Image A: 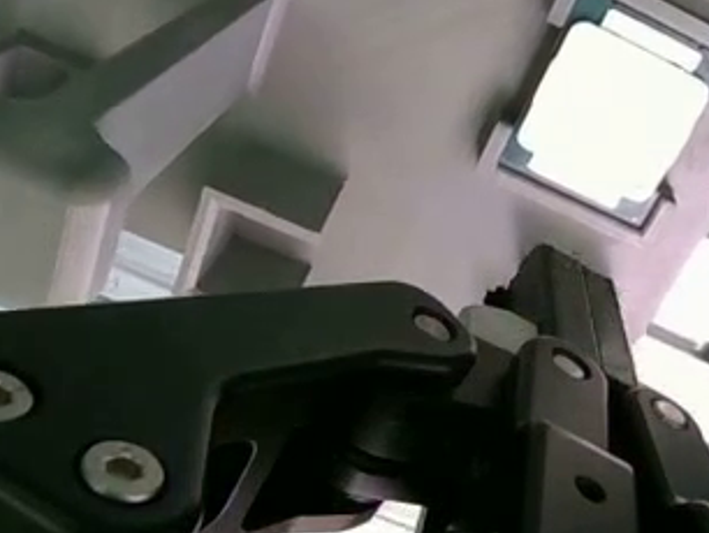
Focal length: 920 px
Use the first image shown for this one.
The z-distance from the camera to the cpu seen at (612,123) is 25 centimeters.
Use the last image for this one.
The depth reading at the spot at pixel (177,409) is 9 centimeters.
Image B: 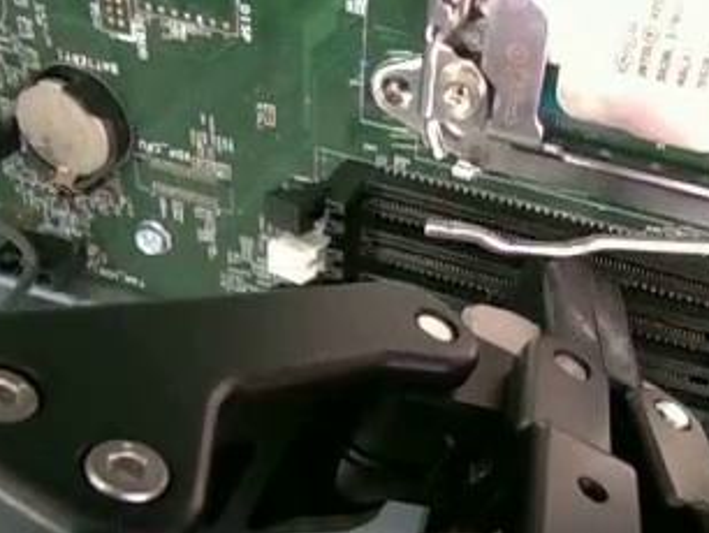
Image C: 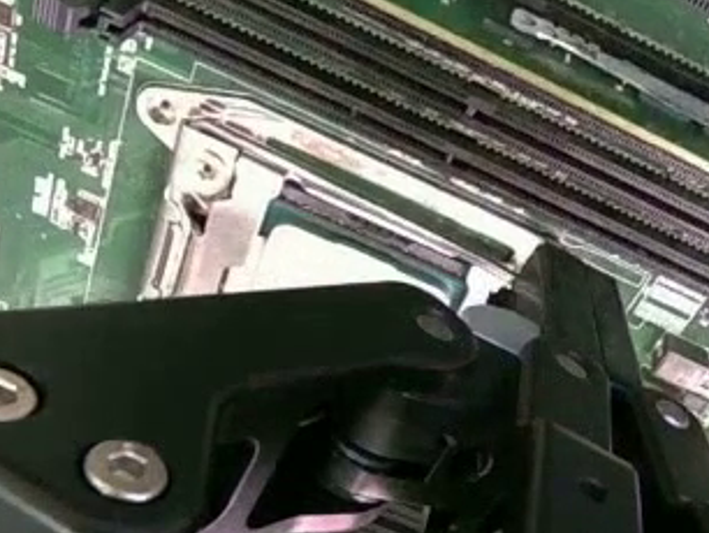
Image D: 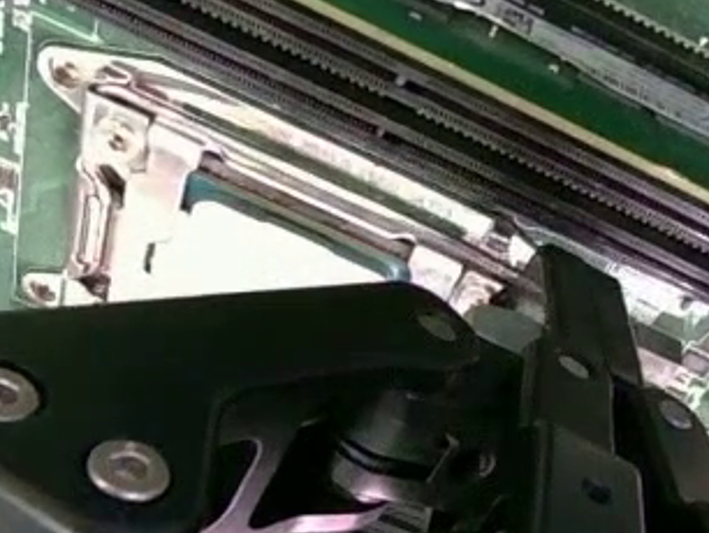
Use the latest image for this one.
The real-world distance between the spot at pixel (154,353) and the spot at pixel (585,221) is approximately 9 centimeters.
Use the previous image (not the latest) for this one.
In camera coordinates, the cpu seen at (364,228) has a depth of 19 centimeters.
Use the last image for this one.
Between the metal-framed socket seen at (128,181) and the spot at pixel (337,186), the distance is 4 centimeters.
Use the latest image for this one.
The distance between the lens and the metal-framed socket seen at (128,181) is 17 centimeters.
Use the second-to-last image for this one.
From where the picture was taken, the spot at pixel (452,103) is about 17 centimeters away.
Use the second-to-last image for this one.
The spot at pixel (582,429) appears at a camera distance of 10 centimeters.
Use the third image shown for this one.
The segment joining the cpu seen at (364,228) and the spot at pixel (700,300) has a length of 7 centimeters.
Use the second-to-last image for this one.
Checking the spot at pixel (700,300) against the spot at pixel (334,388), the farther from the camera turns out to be the spot at pixel (700,300).
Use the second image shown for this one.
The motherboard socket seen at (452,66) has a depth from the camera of 15 centimeters.
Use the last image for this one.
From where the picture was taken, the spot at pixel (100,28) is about 17 centimeters away.
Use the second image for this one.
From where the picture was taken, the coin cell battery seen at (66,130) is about 19 centimeters away.
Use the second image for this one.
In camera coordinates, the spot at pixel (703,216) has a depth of 15 centimeters.
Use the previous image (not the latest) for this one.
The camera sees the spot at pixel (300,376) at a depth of 10 centimeters.
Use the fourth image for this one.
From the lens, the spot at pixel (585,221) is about 16 centimeters away.
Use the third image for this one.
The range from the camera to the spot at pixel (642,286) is 18 centimeters.
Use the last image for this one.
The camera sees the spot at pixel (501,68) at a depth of 12 centimeters.
